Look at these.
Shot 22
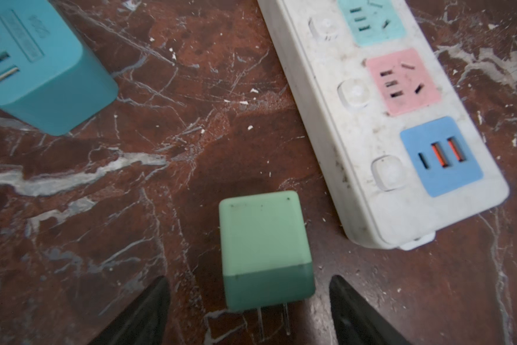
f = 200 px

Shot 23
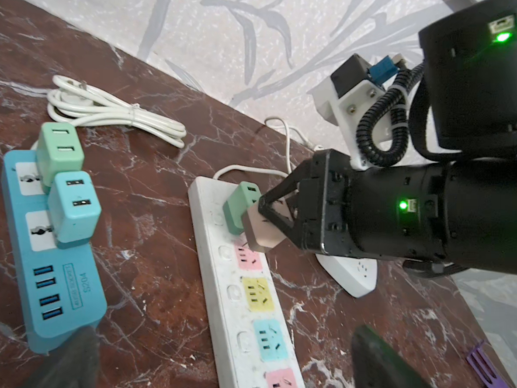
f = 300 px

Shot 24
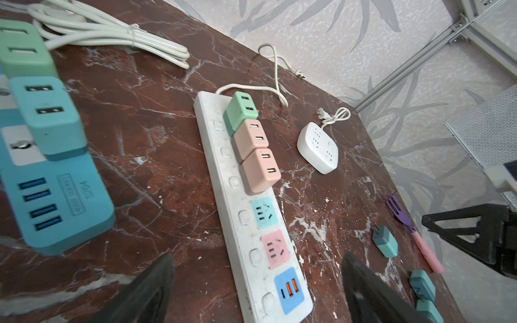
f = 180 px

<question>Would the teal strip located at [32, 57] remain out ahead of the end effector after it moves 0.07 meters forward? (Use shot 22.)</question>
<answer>no</answer>
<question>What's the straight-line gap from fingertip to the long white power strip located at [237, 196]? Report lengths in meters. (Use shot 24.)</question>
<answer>about 0.134 meters</answer>
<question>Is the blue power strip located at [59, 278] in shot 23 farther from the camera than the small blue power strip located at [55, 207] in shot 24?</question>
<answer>yes</answer>
